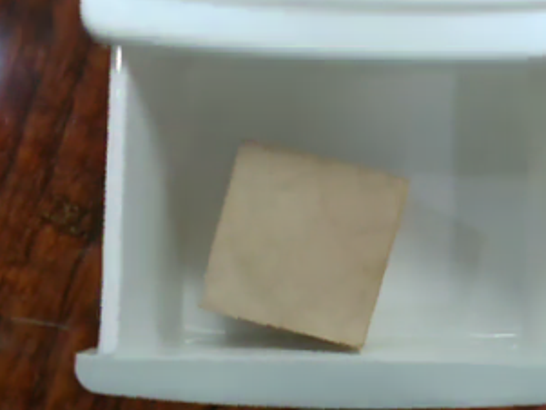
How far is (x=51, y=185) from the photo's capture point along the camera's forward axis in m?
0.441

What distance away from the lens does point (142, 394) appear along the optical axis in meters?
0.243

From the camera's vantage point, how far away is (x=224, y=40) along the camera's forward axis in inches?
9.28

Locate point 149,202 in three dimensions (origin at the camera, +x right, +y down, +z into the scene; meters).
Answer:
(-0.040, -0.001, 0.277)

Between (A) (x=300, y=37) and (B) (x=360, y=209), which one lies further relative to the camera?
(B) (x=360, y=209)

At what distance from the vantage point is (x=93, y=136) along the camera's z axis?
0.441m

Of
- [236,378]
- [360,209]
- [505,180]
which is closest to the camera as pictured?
[236,378]

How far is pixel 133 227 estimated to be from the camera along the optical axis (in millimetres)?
262

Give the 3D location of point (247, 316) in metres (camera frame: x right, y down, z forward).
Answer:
(-0.008, 0.036, 0.265)

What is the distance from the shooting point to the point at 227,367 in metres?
0.228

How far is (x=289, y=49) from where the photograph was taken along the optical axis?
0.769 ft

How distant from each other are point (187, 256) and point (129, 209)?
0.066m

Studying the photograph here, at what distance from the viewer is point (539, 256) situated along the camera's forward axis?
0.967 feet

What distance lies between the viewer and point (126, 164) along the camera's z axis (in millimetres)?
253

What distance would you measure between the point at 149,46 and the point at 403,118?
0.118m

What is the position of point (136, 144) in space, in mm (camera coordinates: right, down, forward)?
(-42, -19, 261)

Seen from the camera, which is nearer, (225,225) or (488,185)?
(225,225)

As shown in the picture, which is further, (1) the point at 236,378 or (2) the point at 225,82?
(2) the point at 225,82

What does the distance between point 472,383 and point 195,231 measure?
14.3 cm

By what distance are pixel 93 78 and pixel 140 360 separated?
0.235 metres

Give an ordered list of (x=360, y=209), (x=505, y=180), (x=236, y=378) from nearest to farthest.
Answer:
(x=236, y=378)
(x=360, y=209)
(x=505, y=180)

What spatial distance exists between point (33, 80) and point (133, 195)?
0.691 ft

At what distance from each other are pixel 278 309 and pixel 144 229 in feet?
0.167
